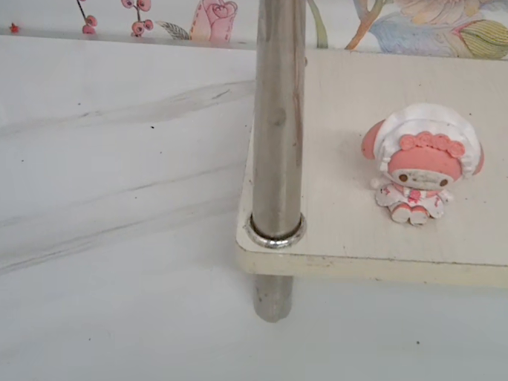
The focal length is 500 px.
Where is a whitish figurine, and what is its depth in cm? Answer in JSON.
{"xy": [426, 151], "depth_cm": 23.6}
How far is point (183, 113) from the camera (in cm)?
44.1
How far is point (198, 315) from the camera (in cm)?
29.3
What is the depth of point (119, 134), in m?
0.415
